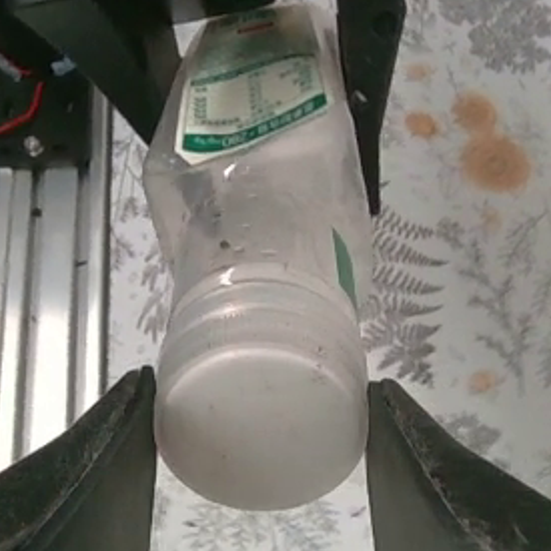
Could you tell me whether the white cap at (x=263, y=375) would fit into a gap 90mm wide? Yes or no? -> yes
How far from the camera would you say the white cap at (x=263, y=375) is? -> The depth is 134mm.
